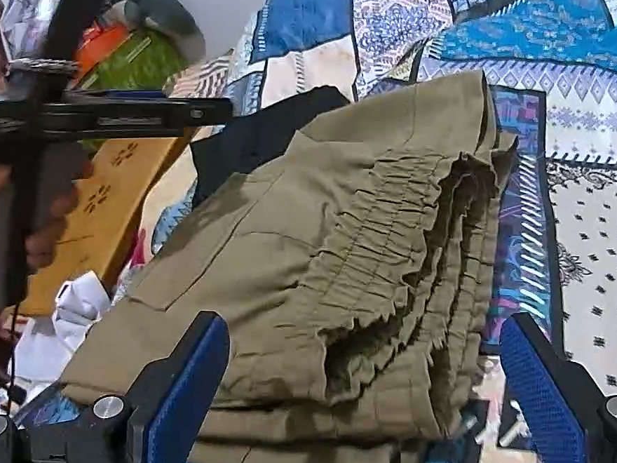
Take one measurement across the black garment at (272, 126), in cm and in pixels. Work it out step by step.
Actual span ≈ 23.9 cm
Endpoints: (197, 173), (336, 88)
Span in the image = √((336 - 197)² + (173 - 88)²) = 163 px
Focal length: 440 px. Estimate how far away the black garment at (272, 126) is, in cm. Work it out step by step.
Distance = focal length × actual span / span in the image = 440 × 23.9 / 163 = 64.5 cm
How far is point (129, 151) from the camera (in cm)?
85.0
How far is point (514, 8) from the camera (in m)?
0.553
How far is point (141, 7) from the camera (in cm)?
141.6
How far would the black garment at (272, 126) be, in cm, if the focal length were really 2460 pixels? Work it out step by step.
Distance = focal length × actual span / span in the image = 2460 × 23.9 / 163 = 360.7 cm
